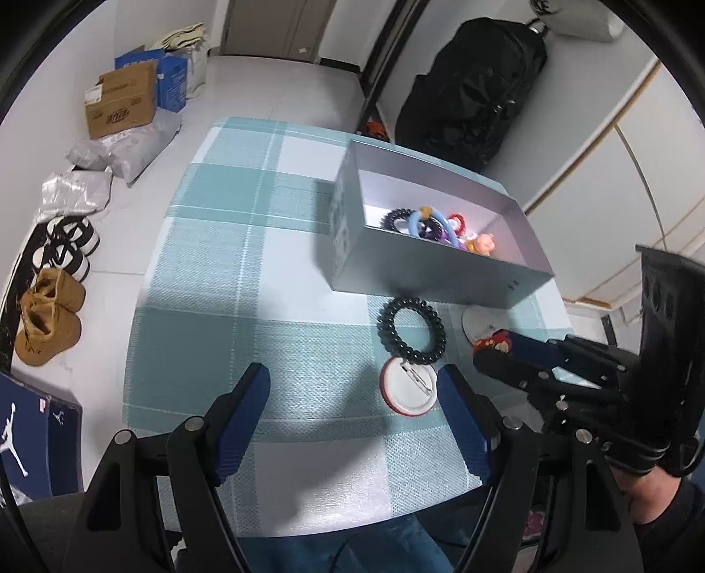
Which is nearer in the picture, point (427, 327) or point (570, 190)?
point (427, 327)

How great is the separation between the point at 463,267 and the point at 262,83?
1745mm

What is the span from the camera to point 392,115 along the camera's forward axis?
1.009m

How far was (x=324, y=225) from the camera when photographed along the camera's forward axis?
21.0 centimetres

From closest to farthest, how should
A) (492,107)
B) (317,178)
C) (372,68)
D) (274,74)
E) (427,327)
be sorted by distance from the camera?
(427,327), (317,178), (492,107), (274,74), (372,68)

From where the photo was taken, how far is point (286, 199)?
0.693ft

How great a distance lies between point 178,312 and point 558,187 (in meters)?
0.594

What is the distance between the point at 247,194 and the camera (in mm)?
200

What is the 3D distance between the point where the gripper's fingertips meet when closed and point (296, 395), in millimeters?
37

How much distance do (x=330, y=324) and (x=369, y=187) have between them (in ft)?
0.412

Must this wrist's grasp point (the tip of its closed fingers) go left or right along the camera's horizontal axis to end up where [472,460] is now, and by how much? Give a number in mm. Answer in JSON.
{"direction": "right", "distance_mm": 38}

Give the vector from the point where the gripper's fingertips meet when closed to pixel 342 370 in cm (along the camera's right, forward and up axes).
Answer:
(-0.5, 2.8, -0.7)

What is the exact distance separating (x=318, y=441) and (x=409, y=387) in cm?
6.7

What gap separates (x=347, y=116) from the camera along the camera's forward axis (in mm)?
1208

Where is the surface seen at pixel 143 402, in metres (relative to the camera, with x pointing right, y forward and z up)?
(-0.113, 0.108, -0.056)

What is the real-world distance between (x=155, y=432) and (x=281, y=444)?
7.1 cm

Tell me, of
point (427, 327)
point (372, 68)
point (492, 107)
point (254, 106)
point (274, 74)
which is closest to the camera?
point (427, 327)

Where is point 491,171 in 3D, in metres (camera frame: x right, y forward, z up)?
(0.316, 0.508, 0.292)

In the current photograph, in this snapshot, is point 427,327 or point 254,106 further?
point 254,106

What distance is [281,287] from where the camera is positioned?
171 millimetres

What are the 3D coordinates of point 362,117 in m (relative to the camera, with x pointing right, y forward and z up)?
(0.045, 0.952, 0.770)

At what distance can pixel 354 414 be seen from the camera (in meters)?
0.147

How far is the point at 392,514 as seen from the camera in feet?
0.400

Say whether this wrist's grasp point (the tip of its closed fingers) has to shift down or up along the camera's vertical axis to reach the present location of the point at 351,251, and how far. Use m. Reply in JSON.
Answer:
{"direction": "up", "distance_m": 0.062}

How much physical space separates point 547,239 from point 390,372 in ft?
2.004

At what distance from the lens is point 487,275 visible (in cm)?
17.8
